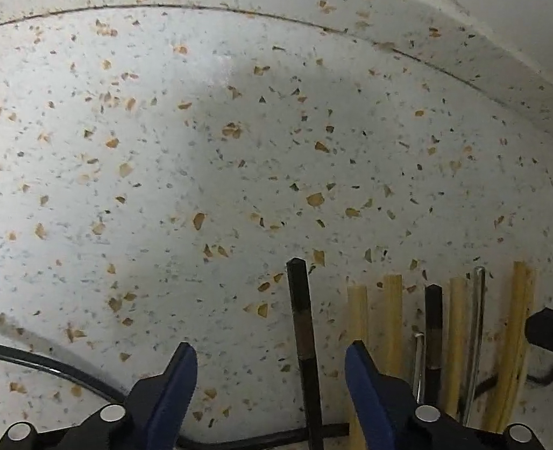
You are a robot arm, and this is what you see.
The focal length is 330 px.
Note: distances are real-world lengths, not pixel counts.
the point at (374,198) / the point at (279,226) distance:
5.0 centimetres
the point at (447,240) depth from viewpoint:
16.2 centimetres
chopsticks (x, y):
(394,340)
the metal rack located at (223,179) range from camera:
not found
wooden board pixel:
not visible
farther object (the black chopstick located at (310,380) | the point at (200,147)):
the point at (200,147)
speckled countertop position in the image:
(219,149)
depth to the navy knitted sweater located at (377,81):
no navy knitted sweater in this image
